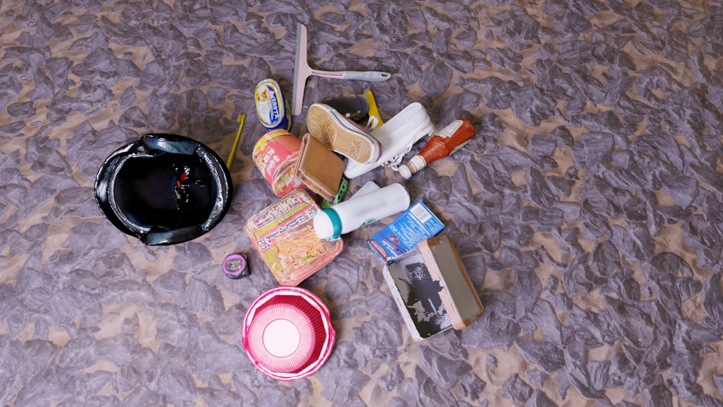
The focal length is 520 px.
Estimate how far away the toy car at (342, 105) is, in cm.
128.8
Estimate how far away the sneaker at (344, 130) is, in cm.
119.7
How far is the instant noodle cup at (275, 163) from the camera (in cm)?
119.5
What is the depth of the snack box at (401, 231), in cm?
115.9
